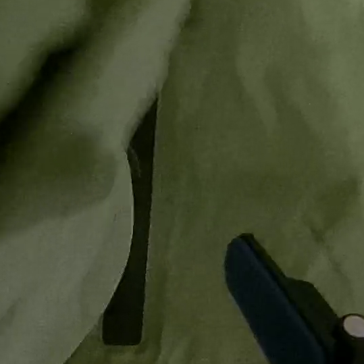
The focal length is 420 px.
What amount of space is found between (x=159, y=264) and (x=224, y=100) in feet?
0.254

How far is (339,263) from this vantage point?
0.190 meters

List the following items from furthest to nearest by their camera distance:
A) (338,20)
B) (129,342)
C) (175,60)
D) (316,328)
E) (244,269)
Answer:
(338,20)
(175,60)
(129,342)
(244,269)
(316,328)

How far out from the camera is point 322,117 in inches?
8.00

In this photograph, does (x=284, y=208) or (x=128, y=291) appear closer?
(x=128, y=291)

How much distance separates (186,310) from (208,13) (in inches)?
5.33

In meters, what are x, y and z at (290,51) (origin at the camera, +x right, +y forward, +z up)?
(0.059, 0.205, 0.064)

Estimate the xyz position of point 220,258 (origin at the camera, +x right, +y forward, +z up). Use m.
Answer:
(0.017, 0.171, -0.031)

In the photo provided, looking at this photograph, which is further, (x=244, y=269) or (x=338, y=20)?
(x=338, y=20)

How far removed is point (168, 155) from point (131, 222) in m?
0.033

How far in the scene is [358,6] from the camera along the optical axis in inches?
9.16

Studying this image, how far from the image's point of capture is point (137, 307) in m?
0.157

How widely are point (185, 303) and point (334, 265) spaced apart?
7.7 centimetres

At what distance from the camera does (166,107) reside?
6.92 inches

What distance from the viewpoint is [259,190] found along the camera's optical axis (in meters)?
0.183

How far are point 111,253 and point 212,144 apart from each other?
6.4 centimetres

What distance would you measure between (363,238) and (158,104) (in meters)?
0.124

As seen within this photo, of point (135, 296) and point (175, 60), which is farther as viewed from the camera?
point (175, 60)

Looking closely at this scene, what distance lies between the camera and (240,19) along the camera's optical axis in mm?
198

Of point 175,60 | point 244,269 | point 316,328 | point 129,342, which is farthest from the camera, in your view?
point 175,60

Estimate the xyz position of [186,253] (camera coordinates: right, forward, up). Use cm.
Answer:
(0.2, 16.6, -2.8)

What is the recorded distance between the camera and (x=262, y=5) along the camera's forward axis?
8.07 inches

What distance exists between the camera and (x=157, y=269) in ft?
0.531
